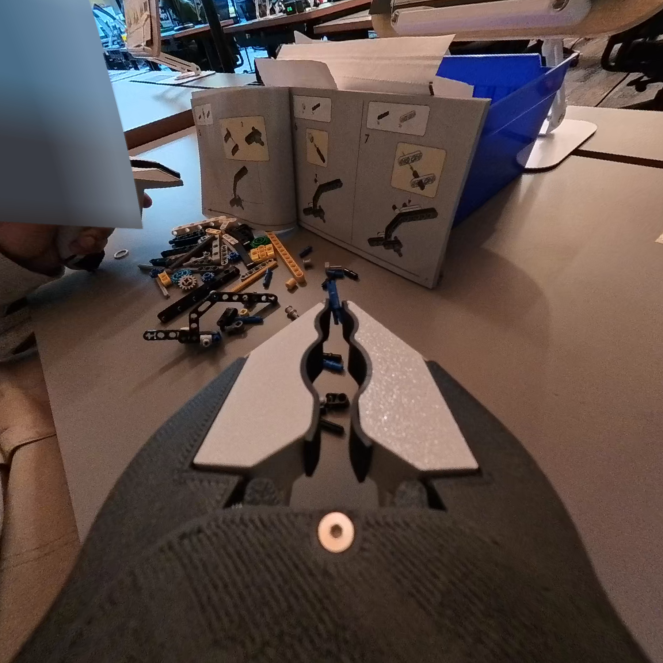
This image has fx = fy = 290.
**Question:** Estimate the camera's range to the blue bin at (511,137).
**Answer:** 0.268 m.

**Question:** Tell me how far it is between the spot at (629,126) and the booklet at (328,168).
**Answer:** 0.428 m.

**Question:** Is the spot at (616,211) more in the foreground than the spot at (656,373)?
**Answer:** No.

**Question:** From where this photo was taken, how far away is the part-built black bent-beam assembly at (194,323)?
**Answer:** 0.243 m.

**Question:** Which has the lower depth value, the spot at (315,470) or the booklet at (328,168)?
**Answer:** The spot at (315,470).

